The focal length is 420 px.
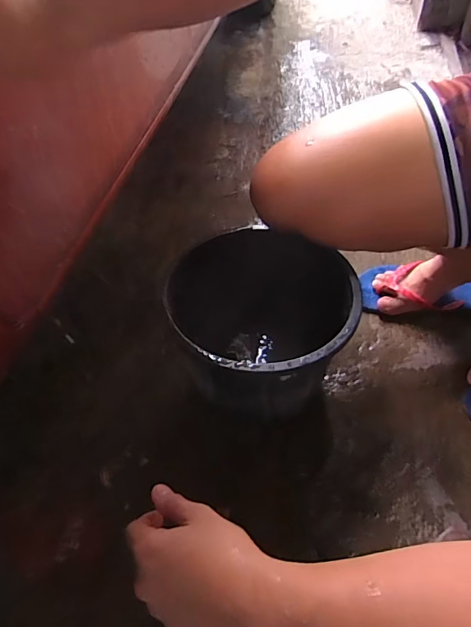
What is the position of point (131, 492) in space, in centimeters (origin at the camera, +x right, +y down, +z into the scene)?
(-15.4, 26.4, 62.7)

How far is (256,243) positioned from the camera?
66.9cm

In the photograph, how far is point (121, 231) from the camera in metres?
0.90

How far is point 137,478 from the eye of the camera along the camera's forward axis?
640 millimetres

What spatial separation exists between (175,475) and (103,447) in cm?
12.4

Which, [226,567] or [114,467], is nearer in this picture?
[226,567]

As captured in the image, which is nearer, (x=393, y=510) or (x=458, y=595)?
(x=458, y=595)

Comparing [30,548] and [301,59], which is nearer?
[30,548]

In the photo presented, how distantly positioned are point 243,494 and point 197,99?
1240 millimetres

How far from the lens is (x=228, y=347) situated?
709 millimetres

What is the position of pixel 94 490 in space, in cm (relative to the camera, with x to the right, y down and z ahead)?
(-20.9, 26.2, 62.7)

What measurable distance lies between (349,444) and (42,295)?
0.49 m

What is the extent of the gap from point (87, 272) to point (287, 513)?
1.835 ft

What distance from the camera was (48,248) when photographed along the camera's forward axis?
44.9 cm

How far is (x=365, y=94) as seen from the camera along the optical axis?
1367 millimetres

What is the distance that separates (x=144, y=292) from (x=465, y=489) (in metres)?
0.65

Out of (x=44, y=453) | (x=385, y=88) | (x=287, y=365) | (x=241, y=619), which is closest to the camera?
(x=241, y=619)

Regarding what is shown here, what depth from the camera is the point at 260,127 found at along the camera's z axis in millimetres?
1295

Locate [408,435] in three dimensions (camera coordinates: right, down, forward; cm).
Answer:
(26.9, 19.1, 66.0)

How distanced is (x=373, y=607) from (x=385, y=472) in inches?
15.04

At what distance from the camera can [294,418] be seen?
687mm

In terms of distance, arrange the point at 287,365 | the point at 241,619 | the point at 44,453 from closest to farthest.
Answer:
1. the point at 241,619
2. the point at 287,365
3. the point at 44,453

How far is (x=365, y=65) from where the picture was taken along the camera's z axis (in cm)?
148.5
